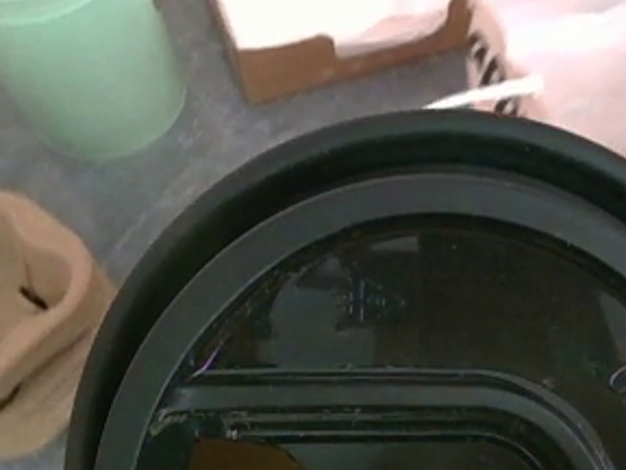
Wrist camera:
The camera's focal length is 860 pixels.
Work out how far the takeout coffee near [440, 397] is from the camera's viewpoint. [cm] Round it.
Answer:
Roughly 9 cm.
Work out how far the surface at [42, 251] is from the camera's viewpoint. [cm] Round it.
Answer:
Roughly 44 cm.
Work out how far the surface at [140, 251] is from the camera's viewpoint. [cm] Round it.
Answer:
Roughly 55 cm.
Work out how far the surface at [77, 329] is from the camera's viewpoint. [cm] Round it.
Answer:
Roughly 42 cm.
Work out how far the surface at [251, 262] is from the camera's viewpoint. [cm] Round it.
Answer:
Roughly 9 cm.
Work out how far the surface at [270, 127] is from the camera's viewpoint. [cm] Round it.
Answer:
Roughly 58 cm.
